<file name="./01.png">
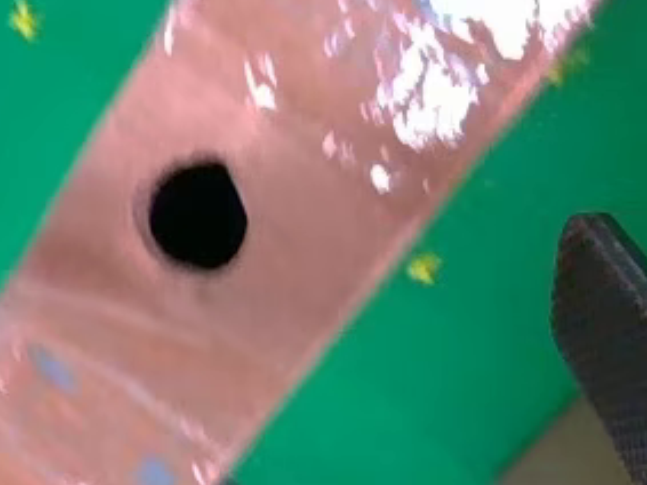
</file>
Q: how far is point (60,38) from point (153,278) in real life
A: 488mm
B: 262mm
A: B
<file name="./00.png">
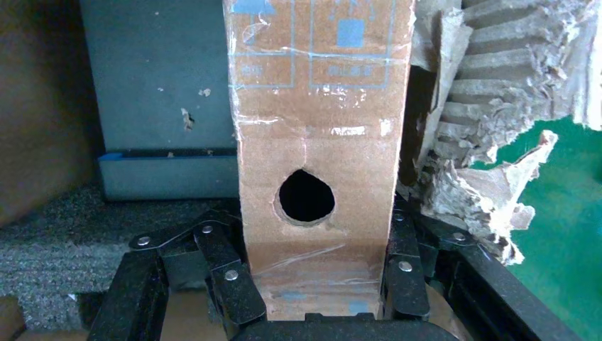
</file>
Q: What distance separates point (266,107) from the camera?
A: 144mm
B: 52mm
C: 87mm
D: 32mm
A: C
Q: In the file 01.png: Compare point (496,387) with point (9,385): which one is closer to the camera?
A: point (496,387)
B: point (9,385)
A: B
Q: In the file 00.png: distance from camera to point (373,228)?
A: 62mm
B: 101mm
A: B
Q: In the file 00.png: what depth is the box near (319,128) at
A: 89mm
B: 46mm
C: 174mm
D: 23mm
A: A
